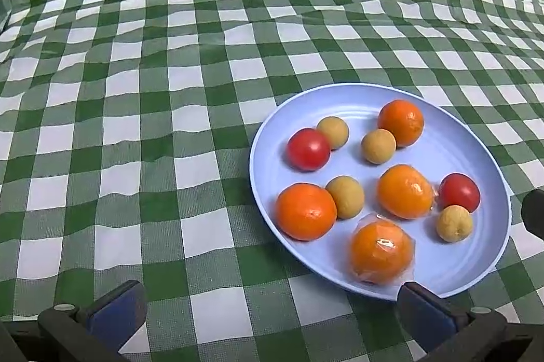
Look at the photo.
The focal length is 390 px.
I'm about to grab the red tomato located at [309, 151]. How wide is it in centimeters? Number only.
3.0
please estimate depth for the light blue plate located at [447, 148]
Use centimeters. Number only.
29.9
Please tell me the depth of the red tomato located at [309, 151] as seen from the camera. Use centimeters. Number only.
27.1
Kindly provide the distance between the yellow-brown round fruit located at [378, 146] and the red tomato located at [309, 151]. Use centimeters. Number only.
5.4
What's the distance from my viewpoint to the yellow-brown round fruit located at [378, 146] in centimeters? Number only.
28.0
